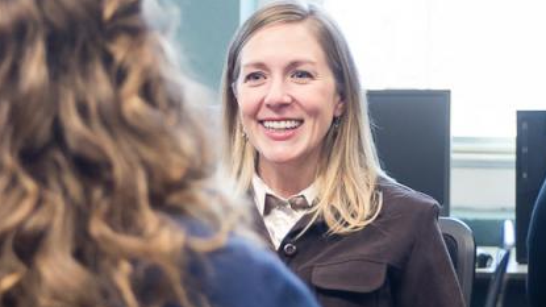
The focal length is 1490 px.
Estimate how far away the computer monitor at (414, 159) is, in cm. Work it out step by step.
Endpoints: (442, 89), (442, 215)
Real size ≈ 29.8 cm
Size in the image = 215 - 89 = 126 px
Distance from the camera = focal length · real size / size in the image = 1490 · 29.8 / 126 = 352.4 cm
